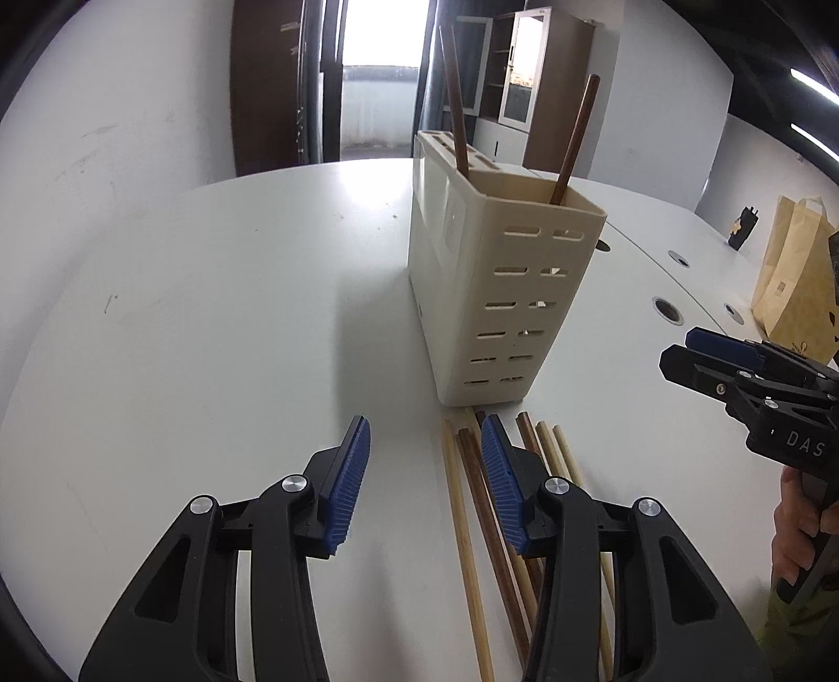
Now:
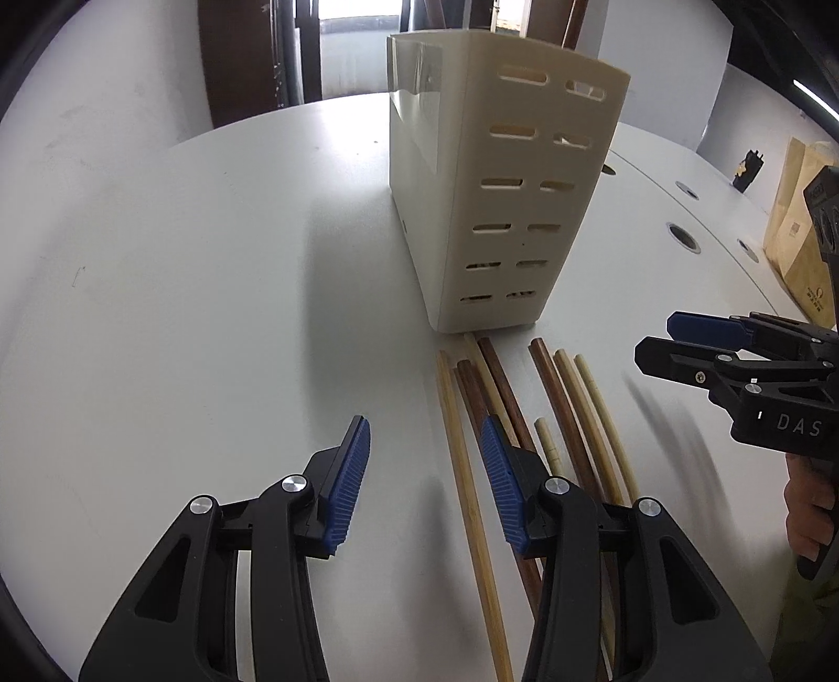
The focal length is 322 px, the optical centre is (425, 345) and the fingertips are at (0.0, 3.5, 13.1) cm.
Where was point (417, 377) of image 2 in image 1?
[426, 435]
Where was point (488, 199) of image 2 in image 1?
[490, 315]
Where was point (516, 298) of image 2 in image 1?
[508, 381]
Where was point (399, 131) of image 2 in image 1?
[421, 233]
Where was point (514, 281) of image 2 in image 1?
[506, 370]
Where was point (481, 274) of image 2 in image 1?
[481, 365]
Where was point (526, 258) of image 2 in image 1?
[516, 354]
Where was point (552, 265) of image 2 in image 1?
[537, 358]
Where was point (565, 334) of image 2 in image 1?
[547, 406]
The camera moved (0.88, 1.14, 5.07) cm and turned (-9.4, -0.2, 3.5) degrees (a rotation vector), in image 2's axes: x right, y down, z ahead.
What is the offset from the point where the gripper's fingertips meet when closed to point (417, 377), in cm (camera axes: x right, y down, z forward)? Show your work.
In image 1: (426, 435)
Lens distortion: small
Without the rotation = (426, 435) rotated by (9.4, 0.2, -3.5) degrees = (431, 380)
Disparity in x = 431 - 417 = 14 px
Pixels from centre = 431 - 425 = 6 px
Depth = (focal length * move right - pixels from centre * move ahead) / disparity = (322 * 0.88 - 6 * 5.07) / 14 = (283.36 - 30.42) / 14 = 252.94 / 14 = 18.1 cm
Right of the camera = (x - centre x) * depth / focal length = (417 - 425) * 18.1 / 322 = -0.4 cm
Down from the camera = (y - centre y) * depth / focal length = (377 - 345) * 18.1 / 322 = 1.8 cm
From the fingertips = (right, down, depth) - fingertips = (-0.4, 1.8, 18.1) - (0.0, 3.5, 13.1) = (-0.4, -1.7, 5.0) cm
If I closed now, would that point be between the fingertips? no
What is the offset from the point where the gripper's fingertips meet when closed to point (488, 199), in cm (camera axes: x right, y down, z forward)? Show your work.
In image 1: (490, 315)
Lens distortion: too large to triangulate
Depth by eye ≈ 11.6 cm
Right of the camera ≈ 2.5 cm
Down from the camera ≈ -5.8 cm
From the fingertips = (right, down, depth) - fingertips = (2.5, -5.8, 11.6) - (0.0, 3.5, 13.1) = (2.5, -9.3, -1.5) cm
If I closed now, would that point be between the fingertips? no
